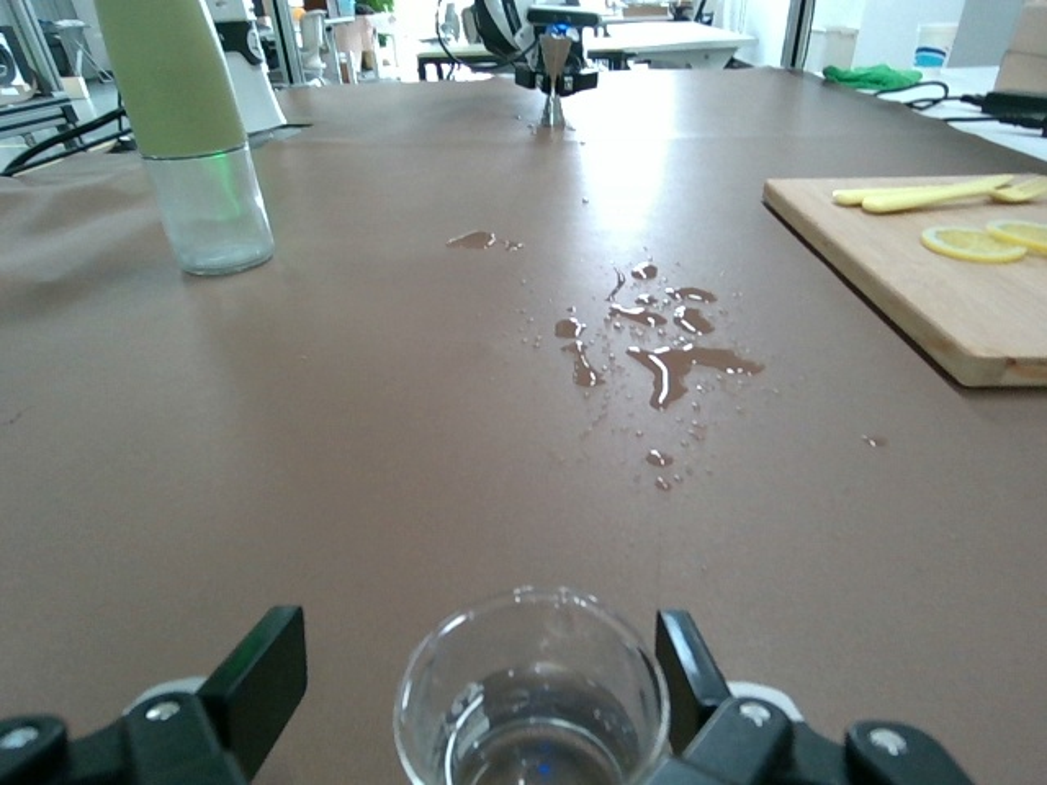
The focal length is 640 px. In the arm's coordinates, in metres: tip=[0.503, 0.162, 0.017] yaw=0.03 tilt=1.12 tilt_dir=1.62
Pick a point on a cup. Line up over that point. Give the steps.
Cup: at (532, 702)
Spot straight below the gripper: (486, 625)
Error right in the picture ≈ 0.011 m
Error up in the picture ≈ -0.016 m
Picture right, in the arm's axes = (cos(yaw), sin(yaw)) = (cos(0.03), sin(0.03)) = (1.000, 0.030)
Picture up, in the arm's axes = (-sin(yaw), cos(yaw)) = (-0.030, 1.000)
Move = error right · picture right + error up · picture up = 0.011 · (1.000, 0.030) + (-0.016) · (-0.030, 1.000) = (0.011, -0.016) m
New position = tip + move = (0.503, 0.162) + (0.011, -0.016) = (0.514, 0.146) m
Length of the move = √(0.011² + (-0.016)²) = 0.019 m
Lined up already (within 0.02 m)? 0.019 < 0.02, so yes
